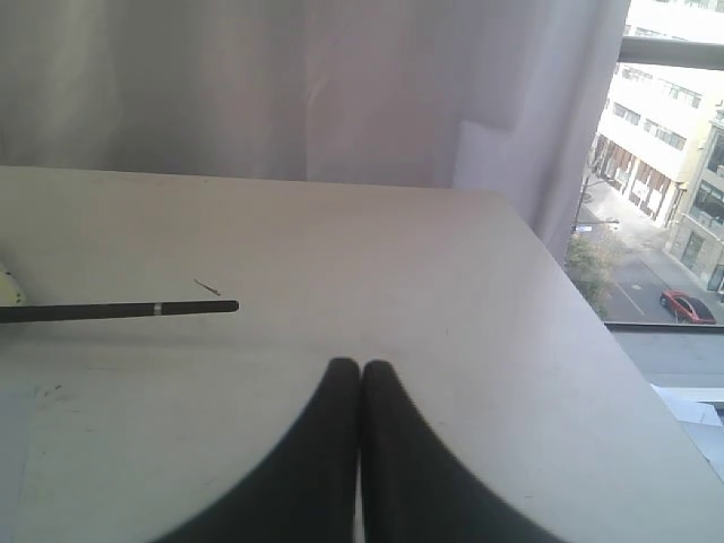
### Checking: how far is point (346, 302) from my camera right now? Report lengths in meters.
0.483

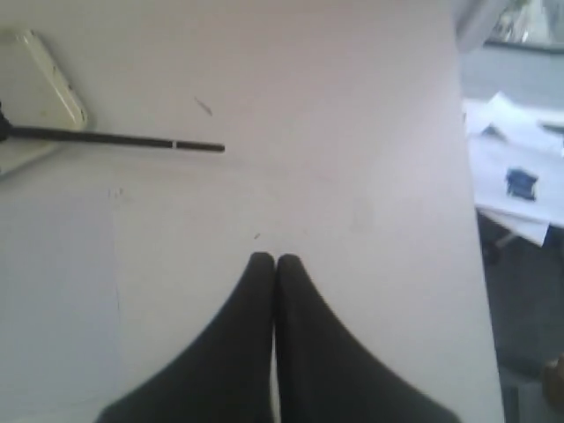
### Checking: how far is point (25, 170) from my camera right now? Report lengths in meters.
0.530

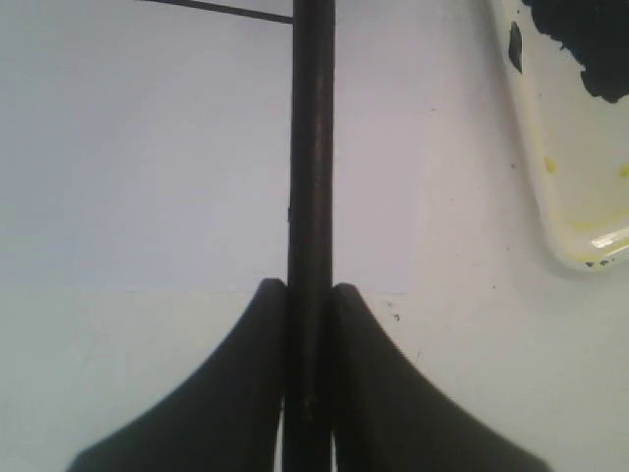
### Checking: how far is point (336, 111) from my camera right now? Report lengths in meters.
0.217

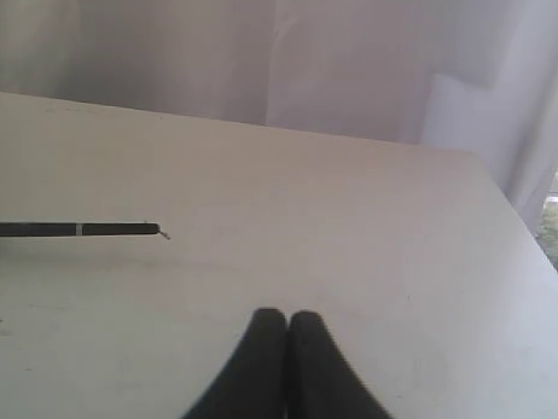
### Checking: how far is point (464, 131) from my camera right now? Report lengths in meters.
0.747

